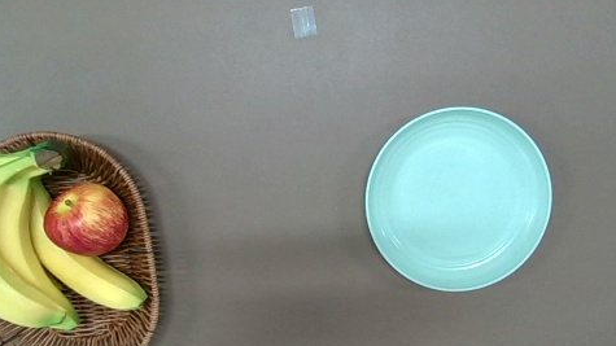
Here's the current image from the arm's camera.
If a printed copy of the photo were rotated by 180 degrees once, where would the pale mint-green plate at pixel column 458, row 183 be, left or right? left
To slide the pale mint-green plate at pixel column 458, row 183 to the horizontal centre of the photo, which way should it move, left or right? left
